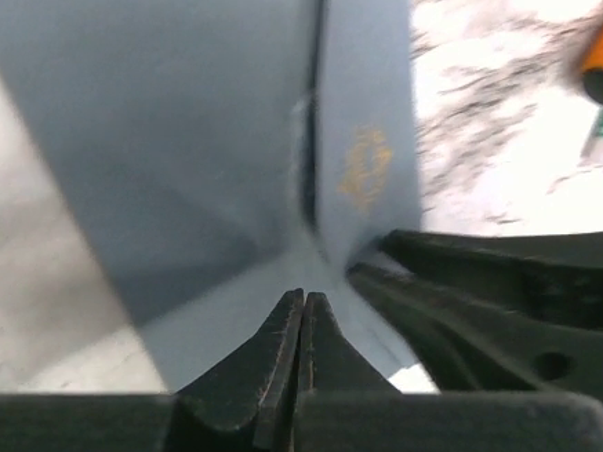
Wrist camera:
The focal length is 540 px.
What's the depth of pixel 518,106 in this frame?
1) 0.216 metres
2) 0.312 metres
1
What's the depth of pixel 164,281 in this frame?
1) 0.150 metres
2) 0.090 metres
1
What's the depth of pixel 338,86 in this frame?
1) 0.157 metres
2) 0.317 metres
1
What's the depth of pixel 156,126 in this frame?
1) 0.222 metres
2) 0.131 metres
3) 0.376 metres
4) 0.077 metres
2
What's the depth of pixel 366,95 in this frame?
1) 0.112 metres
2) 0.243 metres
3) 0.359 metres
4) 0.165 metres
4
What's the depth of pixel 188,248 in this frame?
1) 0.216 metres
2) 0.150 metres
2
